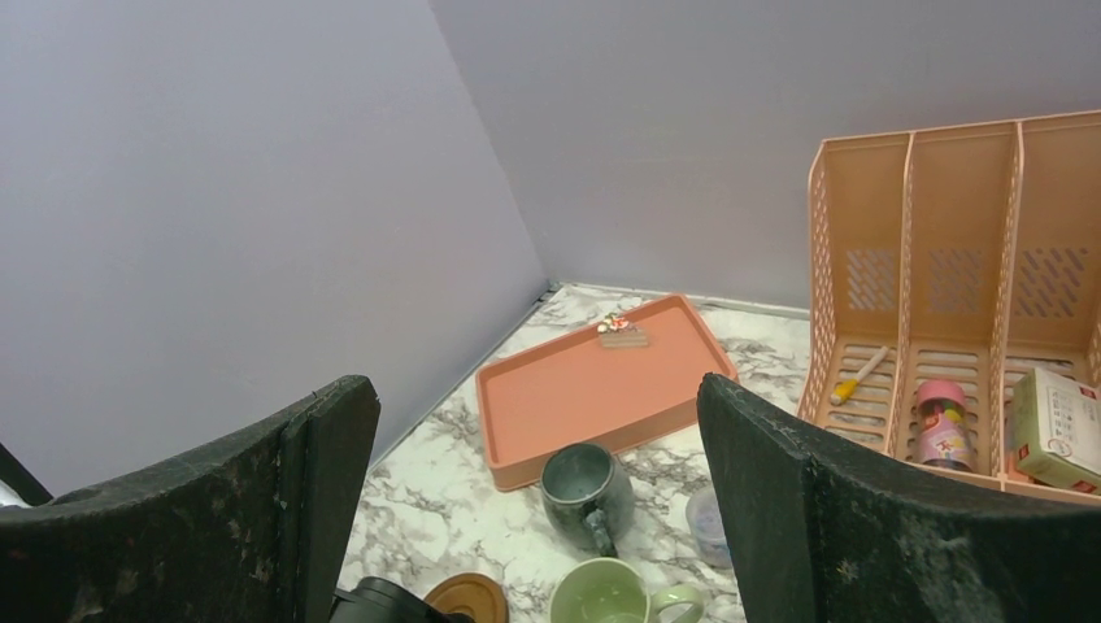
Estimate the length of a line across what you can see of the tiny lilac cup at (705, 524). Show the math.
Real size ≈ 7.2 cm
Edges: (697, 492), (716, 568)
Apparent size = √((716 − 697)² + (568 − 492)²) = 78 px
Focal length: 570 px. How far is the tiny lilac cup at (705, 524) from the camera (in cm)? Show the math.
Distance from the camera = focal length × real size ÷ apparent size = 570 × 7.2 ÷ 78 = 52.6 cm
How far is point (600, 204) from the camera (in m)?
0.92
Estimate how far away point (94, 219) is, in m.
0.59
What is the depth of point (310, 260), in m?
0.77
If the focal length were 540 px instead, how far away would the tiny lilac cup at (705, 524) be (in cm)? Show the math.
Distance from the camera = focal length × real size ÷ apparent size = 540 × 7.2 ÷ 78 = 49.8 cm
